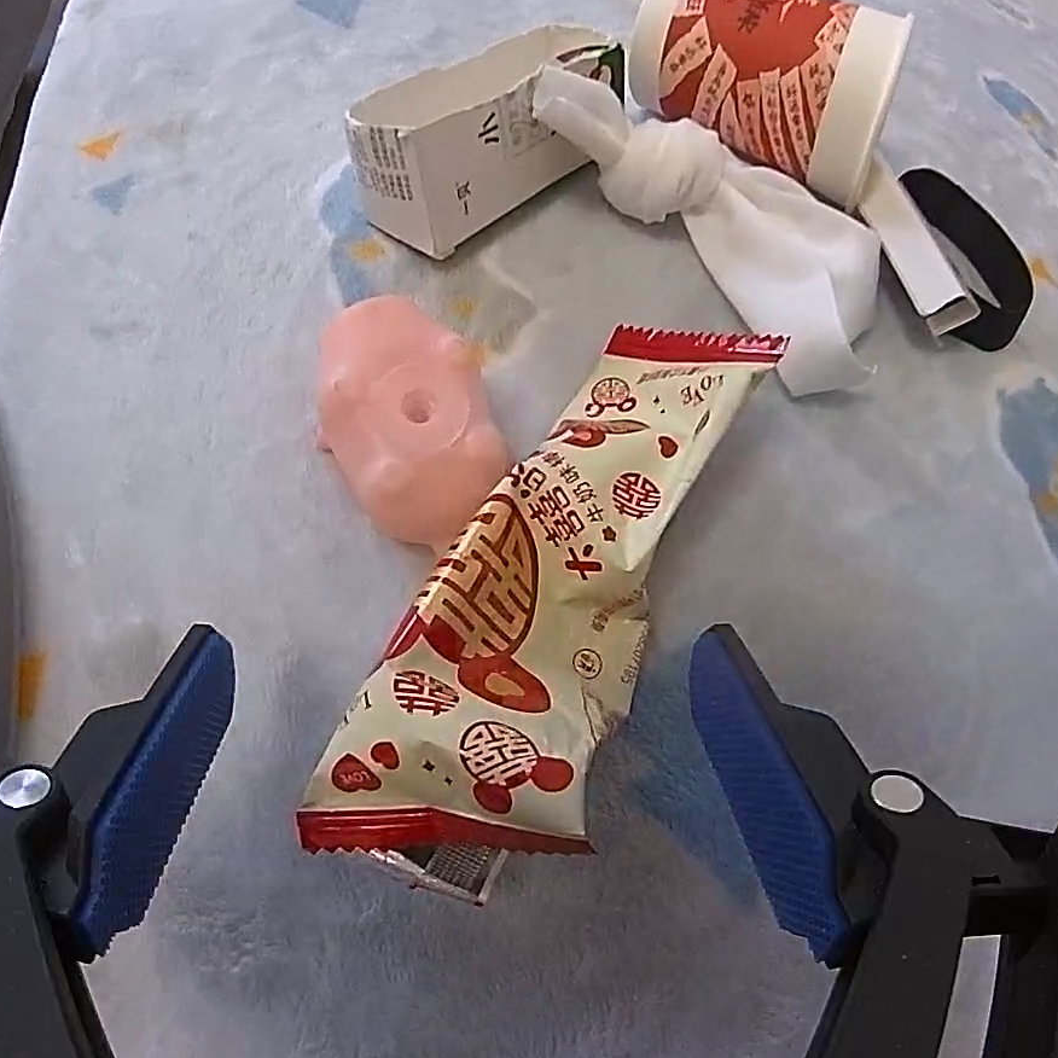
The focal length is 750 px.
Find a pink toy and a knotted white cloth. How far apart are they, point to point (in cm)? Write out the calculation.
Pink toy: at (396, 428), depth ~ 13.5 cm
Knotted white cloth: at (724, 222), depth ~ 18.3 cm
Offset in the image plane ~ 10.0 cm
Depth offset = 18.3 - 13.5 = 4.8 cm
Straight-line distance = sqrt(offset in the image plane**2 + depth offset**2) = sqrt(10.0**2 + 4.8**2) = 11.1 cm
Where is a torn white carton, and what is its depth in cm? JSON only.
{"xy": [460, 146], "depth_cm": 16.6}
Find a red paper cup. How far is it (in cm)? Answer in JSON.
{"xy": [771, 70], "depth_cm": 17.5}
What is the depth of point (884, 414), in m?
0.173
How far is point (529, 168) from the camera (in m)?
0.186
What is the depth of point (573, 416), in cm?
15.9
